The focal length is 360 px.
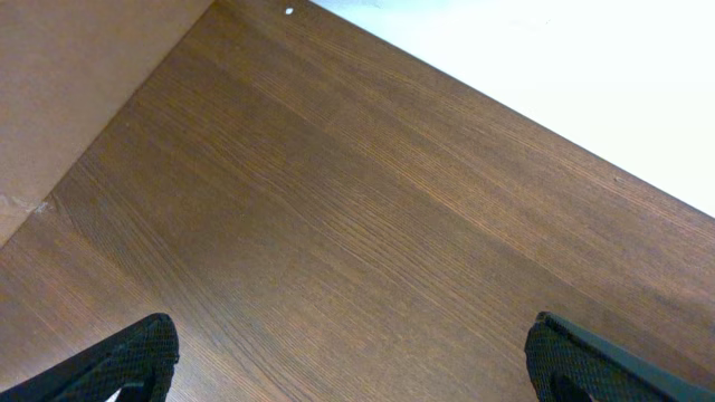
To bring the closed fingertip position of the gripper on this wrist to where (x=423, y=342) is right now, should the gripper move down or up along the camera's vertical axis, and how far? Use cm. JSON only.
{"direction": "down", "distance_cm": 11.6}

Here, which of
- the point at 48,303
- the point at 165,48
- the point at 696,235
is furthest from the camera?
the point at 165,48

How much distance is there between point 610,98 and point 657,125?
5.9 cm

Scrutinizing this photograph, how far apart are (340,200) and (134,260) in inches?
10.22

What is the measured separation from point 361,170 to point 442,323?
0.648ft

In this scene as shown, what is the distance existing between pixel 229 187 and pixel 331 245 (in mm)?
148

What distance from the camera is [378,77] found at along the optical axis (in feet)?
1.548

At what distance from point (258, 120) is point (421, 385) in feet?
1.210

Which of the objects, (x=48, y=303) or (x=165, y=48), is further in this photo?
(x=165, y=48)

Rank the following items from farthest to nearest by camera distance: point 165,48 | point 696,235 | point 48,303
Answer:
point 165,48, point 48,303, point 696,235

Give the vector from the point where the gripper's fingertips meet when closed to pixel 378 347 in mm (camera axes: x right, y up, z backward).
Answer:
(21, -123, -295)

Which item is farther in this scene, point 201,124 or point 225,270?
point 201,124

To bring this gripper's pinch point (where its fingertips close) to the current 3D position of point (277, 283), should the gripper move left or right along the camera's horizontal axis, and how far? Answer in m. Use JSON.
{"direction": "left", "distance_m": 0.092}

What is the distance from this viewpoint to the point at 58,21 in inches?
14.98

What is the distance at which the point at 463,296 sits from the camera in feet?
1.301

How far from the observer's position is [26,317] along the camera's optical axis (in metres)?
0.429

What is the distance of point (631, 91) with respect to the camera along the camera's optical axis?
425mm

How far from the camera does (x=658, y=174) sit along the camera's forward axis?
1.344ft

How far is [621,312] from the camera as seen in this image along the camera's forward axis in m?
0.380

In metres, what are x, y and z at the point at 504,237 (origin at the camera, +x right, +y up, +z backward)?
(0.164, -0.039, -0.409)

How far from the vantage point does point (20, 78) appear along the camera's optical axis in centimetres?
37.8

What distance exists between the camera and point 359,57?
18.97 inches

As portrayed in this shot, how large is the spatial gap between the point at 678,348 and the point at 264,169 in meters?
0.492

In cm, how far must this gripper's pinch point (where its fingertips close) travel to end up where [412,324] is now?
31.9

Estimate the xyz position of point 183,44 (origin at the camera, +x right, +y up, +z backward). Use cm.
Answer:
(-24.8, 22.4, -50.9)

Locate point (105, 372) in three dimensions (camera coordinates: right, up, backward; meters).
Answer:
(-0.048, -0.032, -0.068)

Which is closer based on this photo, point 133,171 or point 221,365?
point 221,365
